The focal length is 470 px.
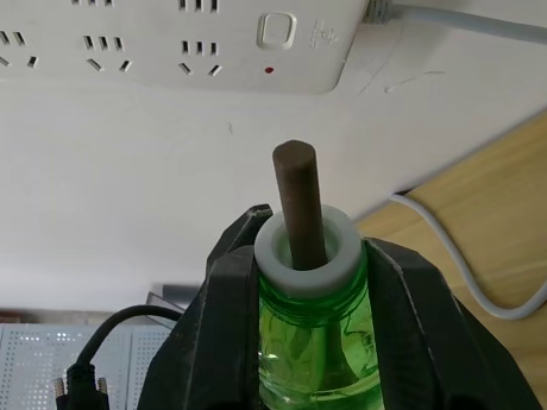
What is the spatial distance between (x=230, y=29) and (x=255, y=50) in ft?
0.054

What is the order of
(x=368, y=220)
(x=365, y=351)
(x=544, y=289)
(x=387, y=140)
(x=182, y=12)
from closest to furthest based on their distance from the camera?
(x=365, y=351) → (x=182, y=12) → (x=544, y=289) → (x=387, y=140) → (x=368, y=220)

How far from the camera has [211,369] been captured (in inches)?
2.45

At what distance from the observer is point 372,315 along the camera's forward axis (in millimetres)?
92

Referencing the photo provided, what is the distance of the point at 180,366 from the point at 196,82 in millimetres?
171

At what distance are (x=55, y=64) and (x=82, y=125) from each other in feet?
0.484

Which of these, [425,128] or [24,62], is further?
[425,128]

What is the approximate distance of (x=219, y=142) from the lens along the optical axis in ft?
1.208

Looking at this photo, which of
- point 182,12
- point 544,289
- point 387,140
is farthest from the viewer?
point 387,140

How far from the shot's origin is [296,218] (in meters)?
0.087

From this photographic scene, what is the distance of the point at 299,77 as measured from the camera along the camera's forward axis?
8.52 inches

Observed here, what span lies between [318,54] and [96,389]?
0.168 metres

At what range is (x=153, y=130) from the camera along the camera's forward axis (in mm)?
345

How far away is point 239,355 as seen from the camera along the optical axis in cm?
6.4

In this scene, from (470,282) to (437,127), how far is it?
0.127 metres

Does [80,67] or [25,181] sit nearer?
[80,67]

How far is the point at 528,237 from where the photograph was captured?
33.7cm

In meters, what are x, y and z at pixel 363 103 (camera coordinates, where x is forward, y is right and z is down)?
(0.326, 0.063, -0.070)

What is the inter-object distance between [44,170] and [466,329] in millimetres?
416

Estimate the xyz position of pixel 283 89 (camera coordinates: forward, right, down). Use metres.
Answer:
(0.224, 0.005, -0.055)

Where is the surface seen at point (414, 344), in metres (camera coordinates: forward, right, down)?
(0.069, 0.021, 0.021)

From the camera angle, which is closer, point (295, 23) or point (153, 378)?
point (153, 378)

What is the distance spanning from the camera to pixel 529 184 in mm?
341
